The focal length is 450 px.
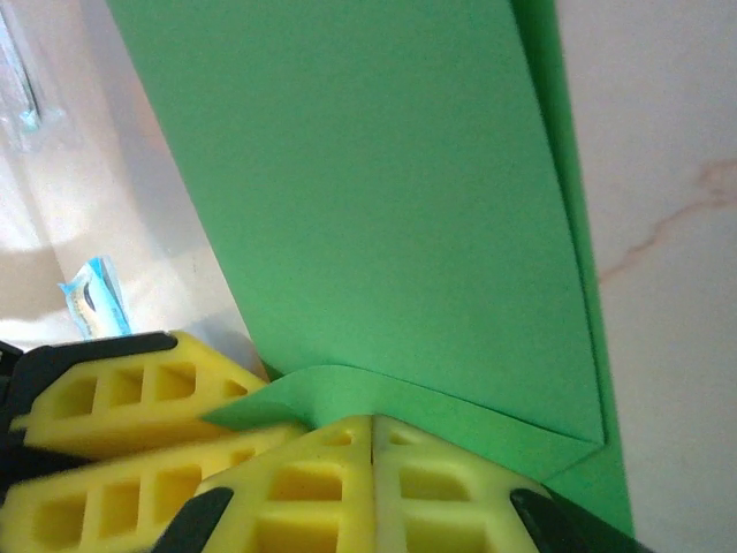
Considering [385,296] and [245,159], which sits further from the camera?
[245,159]

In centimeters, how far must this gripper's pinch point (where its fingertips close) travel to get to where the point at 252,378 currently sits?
3.8

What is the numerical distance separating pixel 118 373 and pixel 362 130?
3.60 inches

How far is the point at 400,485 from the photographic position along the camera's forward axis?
0.066m

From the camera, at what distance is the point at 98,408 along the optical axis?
108mm

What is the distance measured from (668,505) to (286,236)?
7.8 centimetres

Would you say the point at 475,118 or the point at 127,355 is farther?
the point at 127,355

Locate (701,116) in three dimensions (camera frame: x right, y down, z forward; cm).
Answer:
(2.8, -1.3, 3.8)

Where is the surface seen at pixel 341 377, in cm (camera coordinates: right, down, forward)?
(-0.5, 2.2, 9.8)

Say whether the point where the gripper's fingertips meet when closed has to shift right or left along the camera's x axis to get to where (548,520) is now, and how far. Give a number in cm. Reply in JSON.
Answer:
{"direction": "right", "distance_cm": 2.2}

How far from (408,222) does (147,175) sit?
13.2 cm

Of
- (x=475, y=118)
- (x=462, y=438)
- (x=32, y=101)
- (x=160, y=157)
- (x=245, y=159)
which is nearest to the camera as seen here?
(x=475, y=118)

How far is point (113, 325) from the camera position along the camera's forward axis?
1.053 feet

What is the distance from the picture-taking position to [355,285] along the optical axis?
0.084 metres

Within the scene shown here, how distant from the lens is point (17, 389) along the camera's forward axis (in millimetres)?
112

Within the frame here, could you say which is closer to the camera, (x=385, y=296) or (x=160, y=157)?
(x=385, y=296)

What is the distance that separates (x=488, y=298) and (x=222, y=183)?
0.079m

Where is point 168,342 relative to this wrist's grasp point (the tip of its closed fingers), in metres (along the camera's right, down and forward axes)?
(-0.054, -0.016, 0.027)

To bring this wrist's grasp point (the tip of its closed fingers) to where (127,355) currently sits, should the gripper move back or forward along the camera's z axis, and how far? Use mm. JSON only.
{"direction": "forward", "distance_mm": 25}

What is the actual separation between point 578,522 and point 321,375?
0.058 m

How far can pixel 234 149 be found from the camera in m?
0.104

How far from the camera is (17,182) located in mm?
583

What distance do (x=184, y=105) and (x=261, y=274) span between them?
4.9 cm

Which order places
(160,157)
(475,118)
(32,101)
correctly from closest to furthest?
1. (475,118)
2. (160,157)
3. (32,101)

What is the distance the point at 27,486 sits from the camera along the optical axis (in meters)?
0.097

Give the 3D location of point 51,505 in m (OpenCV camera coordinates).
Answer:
(-0.067, 0.048, 0.095)

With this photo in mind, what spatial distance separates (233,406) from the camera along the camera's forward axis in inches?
4.25
